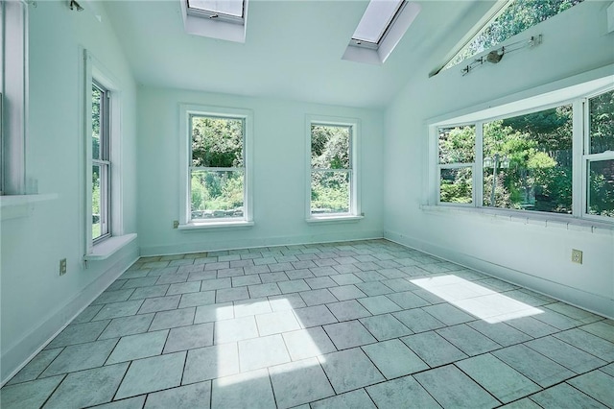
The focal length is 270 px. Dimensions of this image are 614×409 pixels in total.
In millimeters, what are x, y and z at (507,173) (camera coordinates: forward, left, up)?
(3324, -2447, 380)

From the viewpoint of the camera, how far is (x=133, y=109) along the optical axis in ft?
12.0

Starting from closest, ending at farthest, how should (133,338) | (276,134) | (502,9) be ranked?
(133,338) → (502,9) → (276,134)

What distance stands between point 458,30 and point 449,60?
383 millimetres

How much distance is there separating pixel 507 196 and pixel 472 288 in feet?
4.45

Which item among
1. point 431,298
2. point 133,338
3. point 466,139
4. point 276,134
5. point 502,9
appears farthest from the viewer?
point 276,134

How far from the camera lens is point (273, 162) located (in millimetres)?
4438

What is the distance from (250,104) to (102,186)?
2320mm

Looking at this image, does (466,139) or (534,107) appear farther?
(466,139)

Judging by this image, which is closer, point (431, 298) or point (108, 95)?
point (431, 298)

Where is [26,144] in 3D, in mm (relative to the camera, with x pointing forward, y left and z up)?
(1628, 1673, 358)

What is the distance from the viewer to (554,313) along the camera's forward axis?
2258 millimetres

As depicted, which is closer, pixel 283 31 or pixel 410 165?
pixel 283 31

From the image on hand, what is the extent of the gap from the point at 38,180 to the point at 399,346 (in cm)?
259

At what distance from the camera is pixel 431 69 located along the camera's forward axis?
386cm

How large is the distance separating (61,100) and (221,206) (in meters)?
2.46

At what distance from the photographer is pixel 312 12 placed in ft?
9.90

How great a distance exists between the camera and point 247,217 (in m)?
4.36

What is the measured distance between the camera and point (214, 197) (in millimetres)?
4262

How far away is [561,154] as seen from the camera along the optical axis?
9.07ft

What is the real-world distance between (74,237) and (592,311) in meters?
4.31

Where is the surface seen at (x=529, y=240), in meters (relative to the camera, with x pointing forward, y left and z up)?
(2.77, -2.25, -0.37)

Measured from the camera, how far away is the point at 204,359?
1.66 meters
